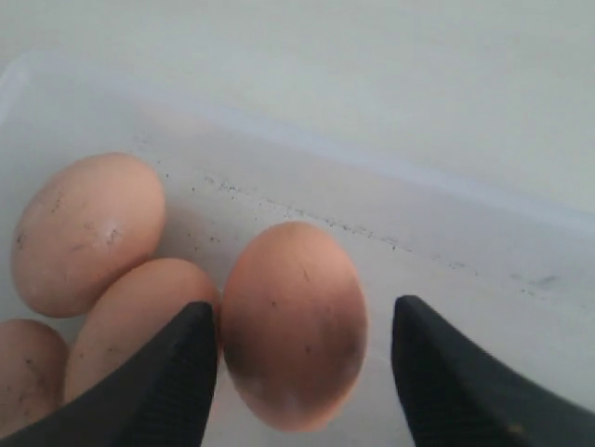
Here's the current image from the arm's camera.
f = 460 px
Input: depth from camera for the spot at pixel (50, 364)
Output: 13.6 centimetres
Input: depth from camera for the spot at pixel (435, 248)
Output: 16.4 centimetres
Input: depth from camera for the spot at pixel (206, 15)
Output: 21.3 centimetres
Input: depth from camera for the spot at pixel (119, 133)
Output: 19.6 centimetres
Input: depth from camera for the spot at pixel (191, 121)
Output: 19.4 centimetres
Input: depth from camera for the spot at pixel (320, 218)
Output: 17.3 centimetres
